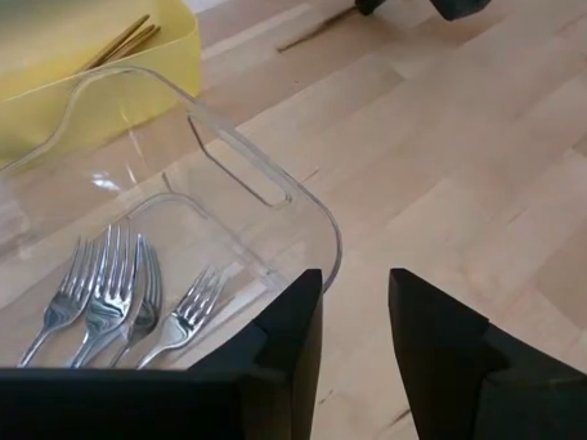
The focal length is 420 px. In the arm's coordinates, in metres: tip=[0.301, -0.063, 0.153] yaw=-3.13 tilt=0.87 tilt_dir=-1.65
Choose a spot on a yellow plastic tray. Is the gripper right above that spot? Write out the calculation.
Yellow plastic tray: pixel (0, 36)
Going straight down, the gripper lands at: (304, 378)
Offset right in the image ≈ -0.257 m
Offset up in the image ≈ 0.255 m
Image right, in the arm's axes = (cos(yaw), sin(yaw)) = (cos(-3.13), sin(-3.13)) = (-1.000, -0.012)
Image up, in the arm's axes = (-sin(yaw), cos(yaw)) = (0.012, -1.000)
Move = offset right · image right + offset up · image up = -0.257 · (-1.000, -0.012) + 0.255 · (0.012, -1.000) = (0.260, -0.252) m
New position = tip + move = (0.301, -0.063) + (0.260, -0.252) = (0.561, -0.315) m
Length of the move = √(0.260² + (-0.252)²) = 0.362 m
Lined up (within 0.02 m)? 0.362 ≥ 0.02, so no
